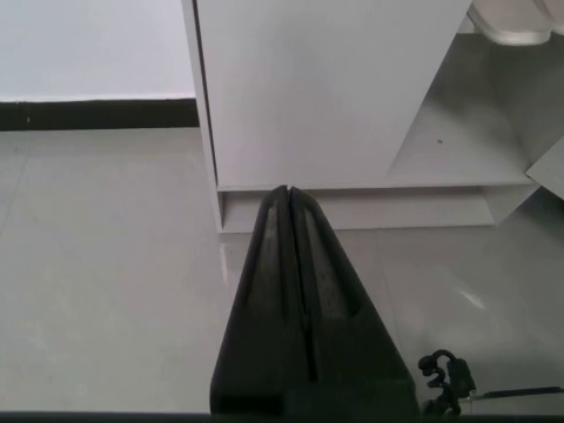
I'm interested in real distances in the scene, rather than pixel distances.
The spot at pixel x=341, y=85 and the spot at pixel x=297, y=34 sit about 7.9 cm from each other.
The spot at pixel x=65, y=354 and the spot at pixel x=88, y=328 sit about 4.6 cm from each other.
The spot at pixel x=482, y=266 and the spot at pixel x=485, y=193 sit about 13.0 cm from each other.
